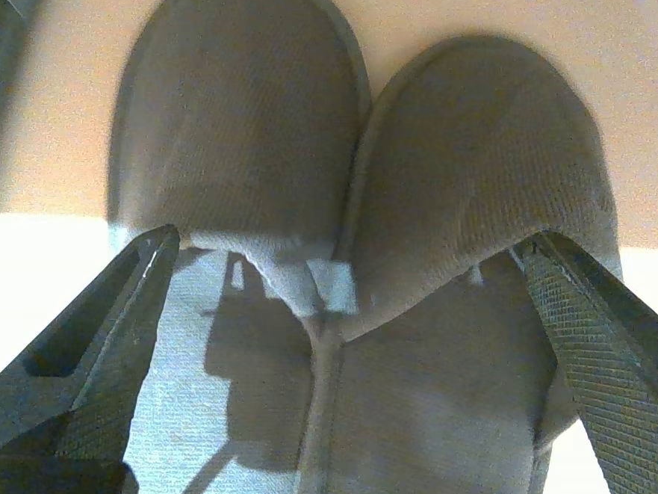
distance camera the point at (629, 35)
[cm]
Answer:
24.6 centimetres.
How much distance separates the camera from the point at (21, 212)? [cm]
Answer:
20.1 centimetres.
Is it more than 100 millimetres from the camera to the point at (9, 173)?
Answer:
Yes.
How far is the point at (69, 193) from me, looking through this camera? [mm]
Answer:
204 millimetres.
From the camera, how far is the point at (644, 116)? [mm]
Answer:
244 millimetres.
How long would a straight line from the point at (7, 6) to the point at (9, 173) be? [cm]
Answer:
7.0 centimetres.
